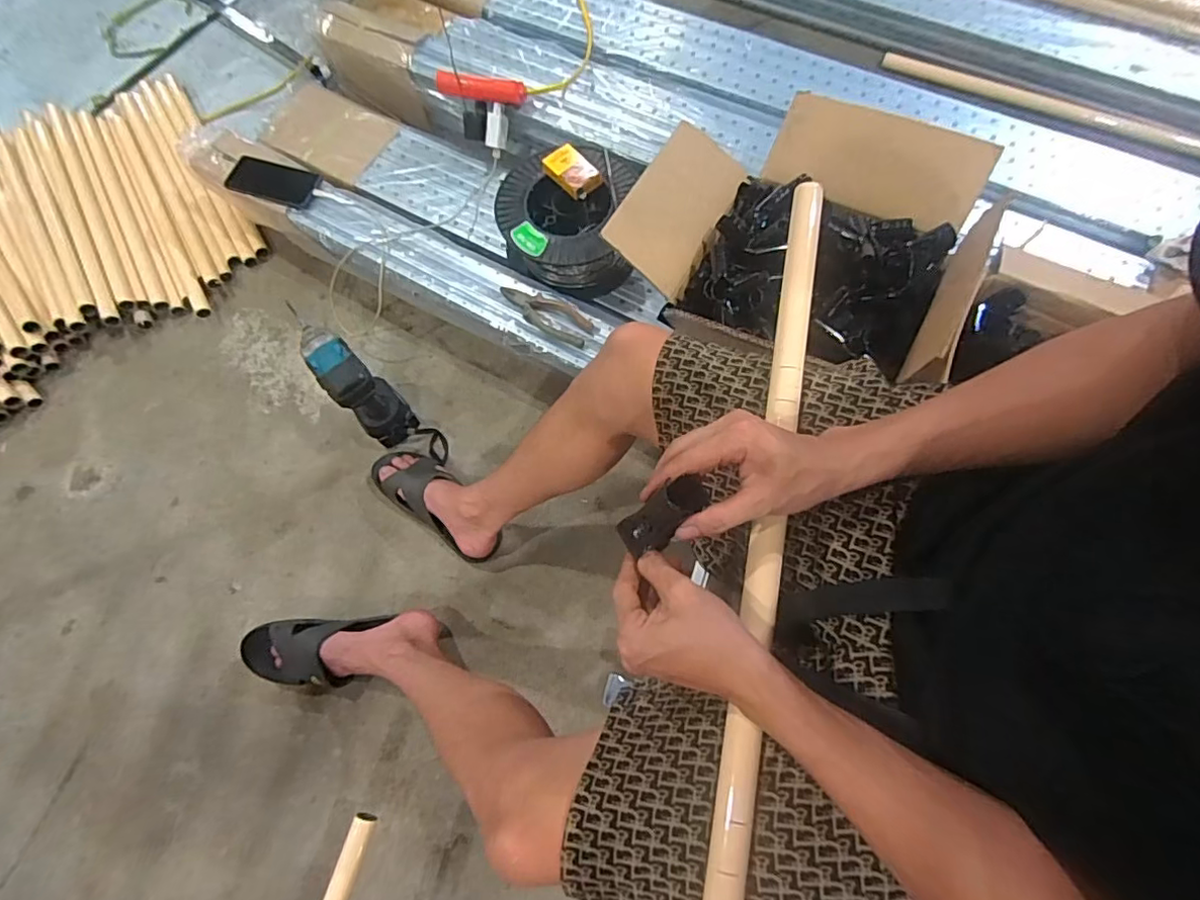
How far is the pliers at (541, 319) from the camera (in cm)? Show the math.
Edges: (499, 289), (592, 335)
Physical size across the line of sight ≈ 16.4 cm
Apparent size = √((592 − 499)² + (335 − 289)²) = 104 px
Focal length ≈ 570 px
Depth = focal length × physical size ÷ apparent size = 570 × 16.4 ÷ 104 = 89.9 cm
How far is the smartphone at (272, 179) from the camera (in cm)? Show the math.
Edges: (229, 171), (314, 193)
Physical size across the line of sight ≈ 15.3 cm
Apparent size = √((314 − 229)² + (193 − 171)²) = 88 px
Depth = focal length × physical size ÷ apparent size = 570 × 15.3 ÷ 88 = 99.1 cm
